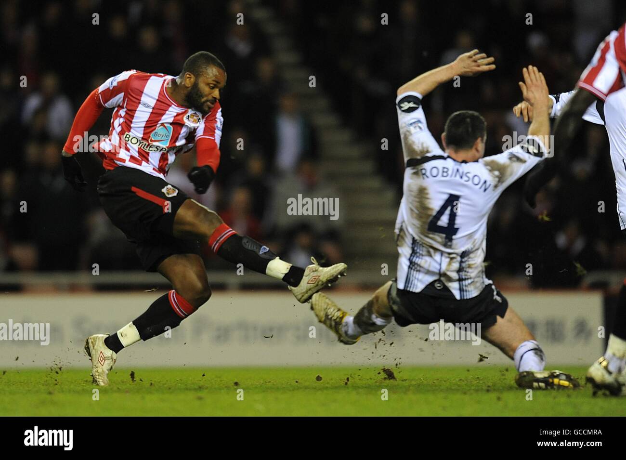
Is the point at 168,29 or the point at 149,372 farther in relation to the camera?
the point at 168,29

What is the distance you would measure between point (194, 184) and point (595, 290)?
17.7ft

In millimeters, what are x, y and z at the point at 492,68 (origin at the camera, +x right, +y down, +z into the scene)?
(1115, -1003, 6031)

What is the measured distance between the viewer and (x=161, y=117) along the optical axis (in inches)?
259

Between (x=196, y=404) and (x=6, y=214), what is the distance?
6.03m

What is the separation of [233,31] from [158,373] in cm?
479

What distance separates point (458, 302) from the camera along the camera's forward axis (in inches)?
236

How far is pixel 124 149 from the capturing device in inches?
258

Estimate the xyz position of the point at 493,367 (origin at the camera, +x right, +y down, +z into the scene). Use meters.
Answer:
(1.59, 1.21, 8.53)

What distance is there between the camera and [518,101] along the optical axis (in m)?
11.9

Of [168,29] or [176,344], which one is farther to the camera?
[168,29]

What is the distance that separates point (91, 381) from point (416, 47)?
645 centimetres

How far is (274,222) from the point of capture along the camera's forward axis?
11.1 m

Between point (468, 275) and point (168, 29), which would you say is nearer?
point (468, 275)

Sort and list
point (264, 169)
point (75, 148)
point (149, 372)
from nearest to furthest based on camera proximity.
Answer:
1. point (75, 148)
2. point (149, 372)
3. point (264, 169)

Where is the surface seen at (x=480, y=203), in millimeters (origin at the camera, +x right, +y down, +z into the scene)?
(1024, -165, 5922)

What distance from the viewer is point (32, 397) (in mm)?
6176

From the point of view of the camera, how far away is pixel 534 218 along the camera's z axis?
10195mm

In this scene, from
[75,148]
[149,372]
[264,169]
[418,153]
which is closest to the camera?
[418,153]

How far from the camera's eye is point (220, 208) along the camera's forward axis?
36.1 ft

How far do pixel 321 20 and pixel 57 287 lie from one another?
209 inches

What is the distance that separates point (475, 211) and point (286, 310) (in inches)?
171

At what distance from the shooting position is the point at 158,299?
678 cm
